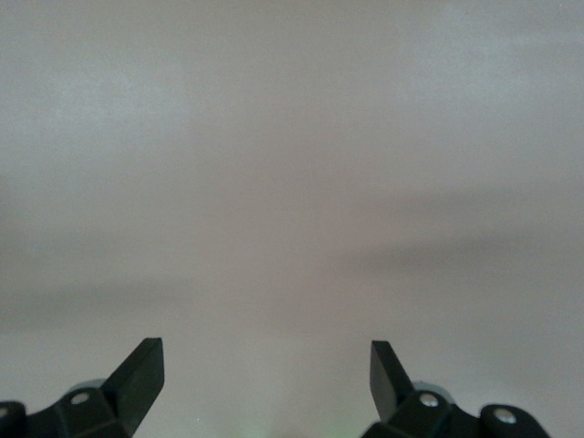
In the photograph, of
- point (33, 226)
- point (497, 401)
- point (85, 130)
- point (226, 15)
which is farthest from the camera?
point (497, 401)

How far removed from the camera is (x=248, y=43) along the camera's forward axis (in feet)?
1.54

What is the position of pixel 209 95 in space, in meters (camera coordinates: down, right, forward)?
(-0.173, -0.117, 0.485)

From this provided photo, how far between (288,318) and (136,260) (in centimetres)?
25.5

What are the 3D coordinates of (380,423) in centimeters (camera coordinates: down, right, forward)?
(5.1, 2.2, 8.7)

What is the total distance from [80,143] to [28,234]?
0.540 feet

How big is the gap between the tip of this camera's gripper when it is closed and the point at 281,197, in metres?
0.37

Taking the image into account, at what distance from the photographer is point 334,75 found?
483 mm

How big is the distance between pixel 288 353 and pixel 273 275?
143 millimetres

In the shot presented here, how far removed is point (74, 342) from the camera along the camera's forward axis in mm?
573

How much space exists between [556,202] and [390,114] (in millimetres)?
292

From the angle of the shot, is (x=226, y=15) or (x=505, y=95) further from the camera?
(x=505, y=95)

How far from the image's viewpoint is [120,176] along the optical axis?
509mm

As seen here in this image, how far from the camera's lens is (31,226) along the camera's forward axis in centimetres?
52.5

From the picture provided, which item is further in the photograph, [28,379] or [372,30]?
[28,379]

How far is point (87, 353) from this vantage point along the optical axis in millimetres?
579

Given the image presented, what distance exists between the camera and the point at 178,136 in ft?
1.63

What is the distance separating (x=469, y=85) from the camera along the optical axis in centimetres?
48.9

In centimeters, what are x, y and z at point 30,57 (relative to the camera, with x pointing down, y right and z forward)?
(-21.8, -35.3, 46.9)

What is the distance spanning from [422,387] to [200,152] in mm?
532

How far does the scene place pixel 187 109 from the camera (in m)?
0.49

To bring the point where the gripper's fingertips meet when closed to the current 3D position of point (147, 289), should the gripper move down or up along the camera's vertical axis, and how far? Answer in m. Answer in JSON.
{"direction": "down", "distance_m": 0.049}

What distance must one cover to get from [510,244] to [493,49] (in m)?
0.29

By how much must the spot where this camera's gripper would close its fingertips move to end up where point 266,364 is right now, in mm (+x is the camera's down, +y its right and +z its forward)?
(182, -35, 427)

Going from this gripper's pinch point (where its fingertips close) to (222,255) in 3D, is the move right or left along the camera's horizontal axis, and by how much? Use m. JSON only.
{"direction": "left", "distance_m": 0.100}

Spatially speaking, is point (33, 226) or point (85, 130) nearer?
point (85, 130)

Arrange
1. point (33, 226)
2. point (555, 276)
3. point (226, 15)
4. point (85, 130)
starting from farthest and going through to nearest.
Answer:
point (555, 276) → point (33, 226) → point (85, 130) → point (226, 15)
